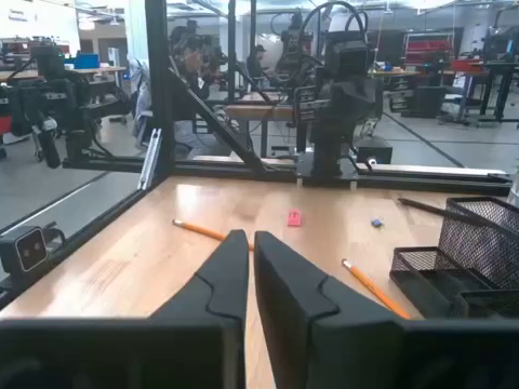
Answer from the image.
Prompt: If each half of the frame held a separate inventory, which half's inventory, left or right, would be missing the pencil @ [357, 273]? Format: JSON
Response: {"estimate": "left"}

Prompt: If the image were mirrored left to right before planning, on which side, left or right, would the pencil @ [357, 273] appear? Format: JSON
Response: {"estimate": "left"}

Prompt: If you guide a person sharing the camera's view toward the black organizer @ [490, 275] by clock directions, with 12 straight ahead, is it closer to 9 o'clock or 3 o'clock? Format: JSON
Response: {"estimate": "3 o'clock"}

